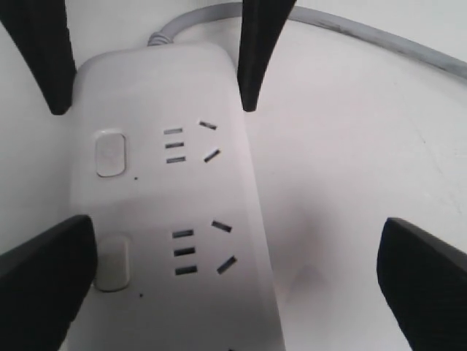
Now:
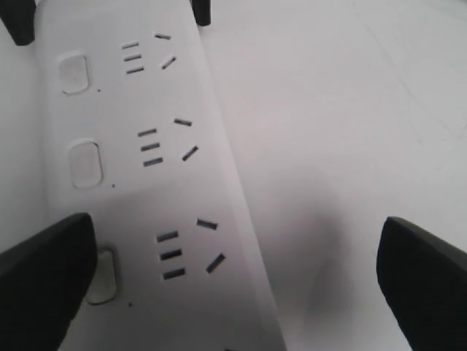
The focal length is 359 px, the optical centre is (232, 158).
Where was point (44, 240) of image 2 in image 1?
on the gripper
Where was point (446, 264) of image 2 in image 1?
on the gripper
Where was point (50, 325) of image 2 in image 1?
on the gripper
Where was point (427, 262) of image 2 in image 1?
on the gripper
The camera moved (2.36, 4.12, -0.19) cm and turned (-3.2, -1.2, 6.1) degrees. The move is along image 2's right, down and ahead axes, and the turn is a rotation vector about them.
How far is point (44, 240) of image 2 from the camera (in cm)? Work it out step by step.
Match in image 1: it moves with the camera, so can't triangulate
Estimated depth ≈ 9.5 cm
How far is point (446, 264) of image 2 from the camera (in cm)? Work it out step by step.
Match in image 1: it moves with the camera, so can't triangulate
Estimated depth ≈ 8.8 cm
